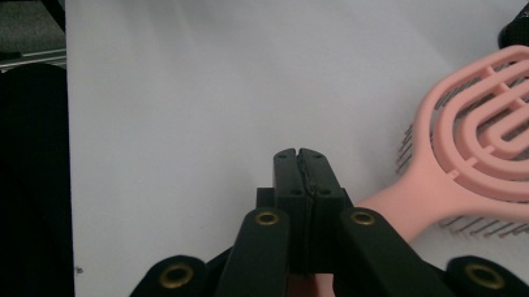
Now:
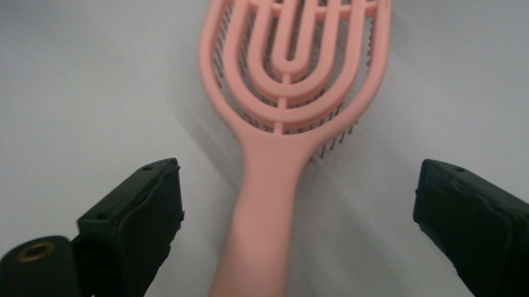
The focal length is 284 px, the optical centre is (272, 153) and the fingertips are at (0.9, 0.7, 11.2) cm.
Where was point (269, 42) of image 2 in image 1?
[443, 100]
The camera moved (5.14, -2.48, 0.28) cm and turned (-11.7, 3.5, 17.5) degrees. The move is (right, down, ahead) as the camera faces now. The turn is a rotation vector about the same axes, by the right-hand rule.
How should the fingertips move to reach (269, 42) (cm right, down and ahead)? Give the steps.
In image 1: (443, 100)
Lens distortion: small
Without the rotation = (443, 100) rotated by (11.7, -3.5, -17.5) degrees = (399, -10)
Parallax in x = 399 - 269 = 130 px
Pixels from centre = 399 - 272 = 127 px
Depth = (focal length × move right - pixels from centre × move ahead) / parallax = (284 × 5.14 - 127 × 0.28) / 130 = (1459.76 - 35.56) / 130 = 1424.2 / 130 = 11.0 cm
Right of the camera = (x - centre x) × depth / focal length = (269 - 272) × 11.0 / 284 = -0.1 cm
Down from the camera = (y - centre y) × depth / focal length = (42 - 153) × 11.0 / 284 = -4.3 cm
Offset = (right, down, depth) - fingertips = (-0.1, -4.3, 11.0) - (0.9, 0.7, 11.2) = (-1.0, -5.0, -0.2) cm
Between the fingers? no
